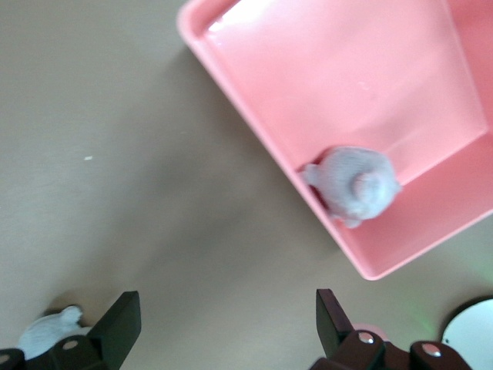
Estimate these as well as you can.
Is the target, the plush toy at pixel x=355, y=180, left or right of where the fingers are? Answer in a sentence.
Aligning the TCP with the plush toy at pixel x=355, y=180 requires a shift to the right.
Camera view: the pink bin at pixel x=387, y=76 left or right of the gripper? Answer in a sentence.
Measured against the claw, the pink bin at pixel x=387, y=76 lies right.
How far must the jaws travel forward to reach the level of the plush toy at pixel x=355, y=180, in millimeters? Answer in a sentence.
The along-axis distance from the fingertips to the plush toy at pixel x=355, y=180 works out to 153 mm.
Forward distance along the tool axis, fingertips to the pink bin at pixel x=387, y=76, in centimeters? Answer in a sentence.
Counting only the direction the gripper points, the pink bin at pixel x=387, y=76 is ahead of the jaw tips by 18.7 cm.
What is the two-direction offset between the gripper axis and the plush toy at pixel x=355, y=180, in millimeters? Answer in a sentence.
In the gripper's frame, pointing the fingers straight at the plush toy at pixel x=355, y=180 calls for a shift of 124 mm right and 48 mm up.
